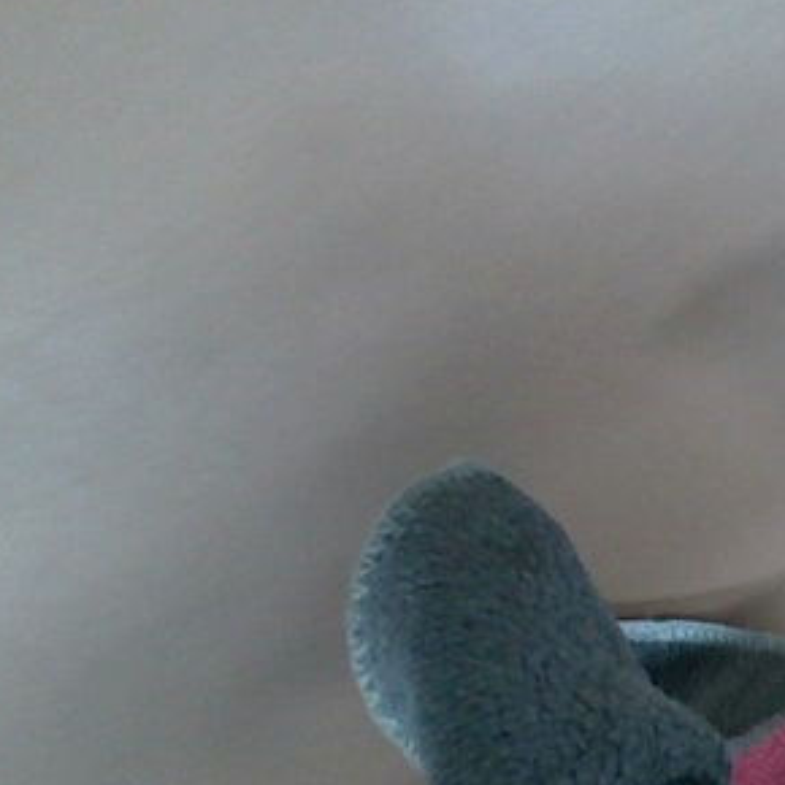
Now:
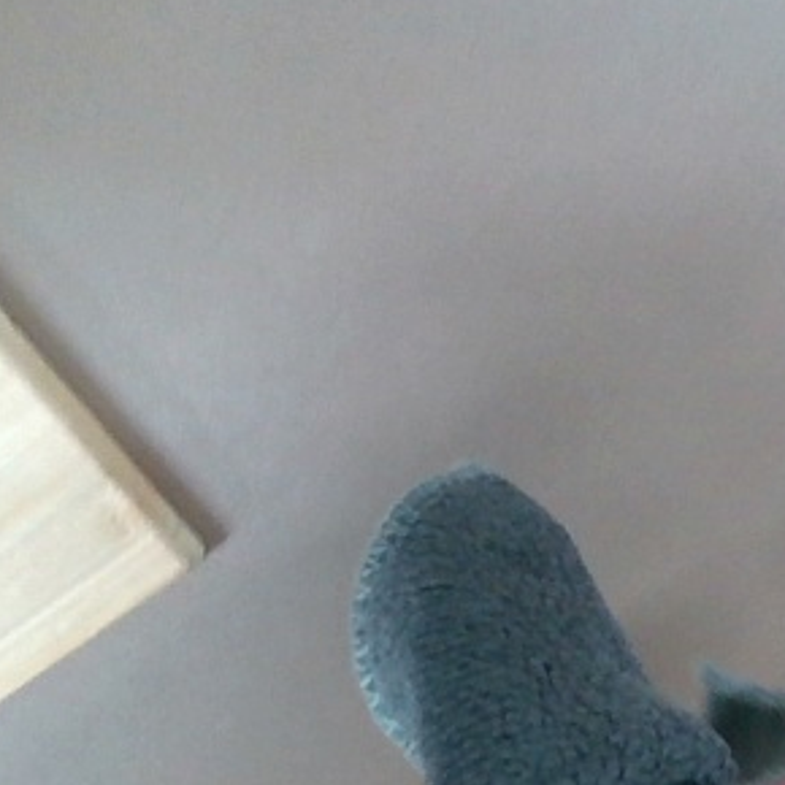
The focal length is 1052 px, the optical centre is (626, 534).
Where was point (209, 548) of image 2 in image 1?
out of view
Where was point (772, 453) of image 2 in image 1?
[229, 758]
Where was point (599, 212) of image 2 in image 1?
out of view
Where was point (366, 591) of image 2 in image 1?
moved
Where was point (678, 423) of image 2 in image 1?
[104, 715]
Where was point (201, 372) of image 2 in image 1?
out of view
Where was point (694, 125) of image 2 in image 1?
[78, 367]
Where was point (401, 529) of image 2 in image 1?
moved
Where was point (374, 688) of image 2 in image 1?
moved
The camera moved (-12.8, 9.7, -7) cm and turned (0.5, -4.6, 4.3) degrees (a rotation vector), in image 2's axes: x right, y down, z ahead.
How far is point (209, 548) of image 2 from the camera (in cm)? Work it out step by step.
In image 1: out of view, so can't triangulate
Estimated depth ≈ 38.2 cm
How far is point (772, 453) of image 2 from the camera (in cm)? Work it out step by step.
In image 1: (229, 758)
Lens distortion: small
With the camera's turn undone = (229, 758) rotated by (-0.5, 4.6, -4.3) degrees = (340, 787)
Shift in x = 340 - 772 = -432 px
Pixels from centre = 340 - 626 = -286 px
Depth = (focal length × move right - pixels from centre × move ahead) / shift = (1052 × (-12.8) - (-286) × (-7)) / (-432) = (-13465.6 - 2002) / (-432) = -15467.6 / (-432) = 35.8 cm
